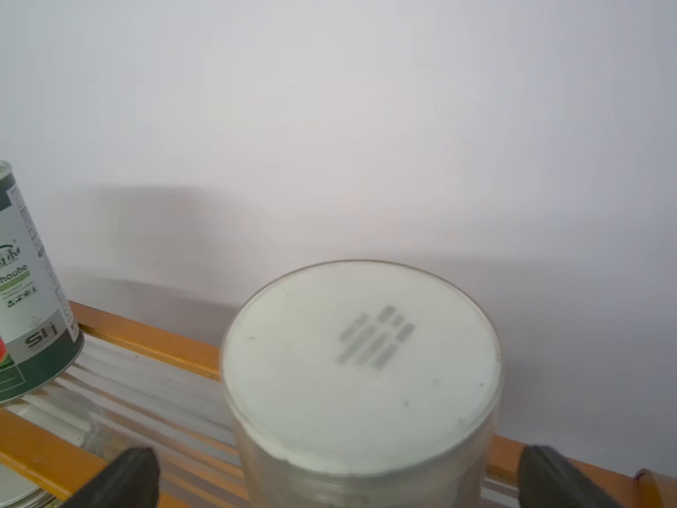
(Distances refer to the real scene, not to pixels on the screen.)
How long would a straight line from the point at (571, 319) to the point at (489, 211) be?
About 12.0cm apart.
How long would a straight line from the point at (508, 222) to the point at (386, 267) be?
About 22.6cm apart.
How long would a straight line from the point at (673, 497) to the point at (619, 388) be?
About 22.0cm apart.
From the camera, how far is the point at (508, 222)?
Maybe 32.0cm.
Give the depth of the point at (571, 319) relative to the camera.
34.9cm.
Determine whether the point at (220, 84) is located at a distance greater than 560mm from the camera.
nope
